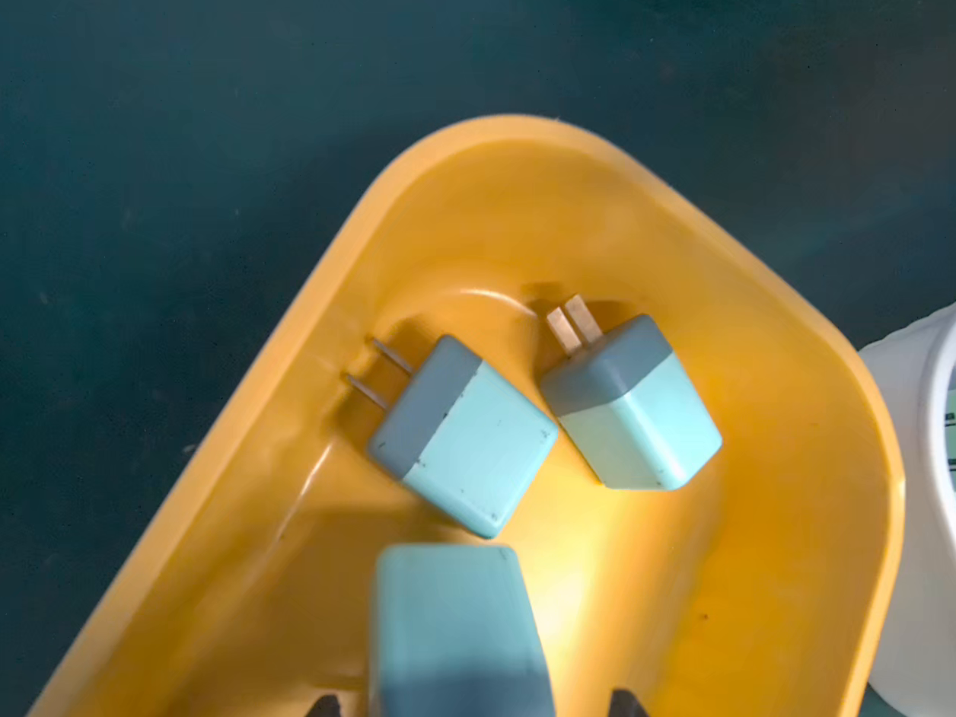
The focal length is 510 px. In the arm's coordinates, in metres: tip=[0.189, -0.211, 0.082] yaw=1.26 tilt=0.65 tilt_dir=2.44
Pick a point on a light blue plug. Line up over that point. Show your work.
Light blue plug: at (462, 442)
Where the gripper would land: (477, 688)
Offset right in the picture ≈ 0.007 m (measured in the arm's xy plane; from this camera angle, the point appears left of the landing spot)
Offset up in the picture ≈ 0.045 m
Picture right, in the arm's axes = (cos(yaw), sin(yaw)) = (cos(1.26), sin(1.26)) = (0.306, 0.952)
Picture up, in the arm's axes = (-sin(yaw), cos(yaw)) = (-0.952, 0.306)
Move = offset right · picture right + offset up · picture up = 0.007 · (0.306, 0.952) + 0.045 · (-0.952, 0.306) = (-0.041, 0.020) m
Target = tip + move = (0.189, -0.211) + (-0.041, 0.020) = (0.148, -0.191) m
Distance to move = √((-0.041)² + 0.020²) = 0.046 m
Lined up before the move (within 0.02 m)? 0.046 ≥ 0.02, so no
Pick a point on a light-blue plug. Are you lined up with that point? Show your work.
Light-blue plug: at (624, 401)
Where the gripper would land: (477, 688)
Offset right in the picture ≈ 0.051 m
Offset up in the picture ≈ 0.055 m
Picture right, in the arm's axes = (cos(yaw), sin(yaw)) = (cos(1.26), sin(1.26)) = (0.306, 0.952)
Picture up, in the arm's axes = (-sin(yaw), cos(yaw)) = (-0.952, 0.306)
Move = offset right · picture right + offset up · picture up = 0.051 · (0.306, 0.952) + 0.055 · (-0.952, 0.306) = (-0.037, 0.065) m
Target = tip + move = (0.189, -0.211) + (-0.037, 0.065) = (0.152, -0.146) m
Distance to move = √((-0.037)² + 0.065²) = 0.075 m
Lined up (within 0.02 m)? 0.075 ≥ 0.02, so no
